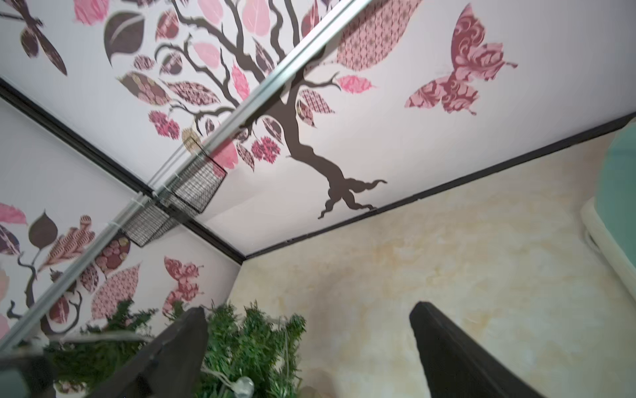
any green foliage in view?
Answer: Yes, there's bushy green foliage at the bottom left.
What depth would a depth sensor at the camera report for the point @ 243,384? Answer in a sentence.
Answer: Relative to the camera, the point @ 243,384 sits at a depth of 24.4 centimeters.
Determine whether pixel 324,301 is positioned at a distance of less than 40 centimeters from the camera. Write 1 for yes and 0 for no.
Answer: 0
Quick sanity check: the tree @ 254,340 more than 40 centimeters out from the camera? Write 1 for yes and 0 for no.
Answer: 0
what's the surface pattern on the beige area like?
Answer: Mottled, marble-like patches
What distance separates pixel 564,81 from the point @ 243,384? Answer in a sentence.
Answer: distance from pixel 564,81 to the point @ 243,384 is roughly 69.3 centimeters
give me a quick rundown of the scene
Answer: The view is tilted, with white walls decorated in pink and brown plant and butterfly artwork above a beige mottled surface. A pale rail runs diagonally across the upper left near some wire baskets, with green foliage below. A pale teal object sits at the right edge, and two dark blurry gripper fingers show at the bottom.
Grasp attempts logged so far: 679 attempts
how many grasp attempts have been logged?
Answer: 679 attempts have been logged so far.
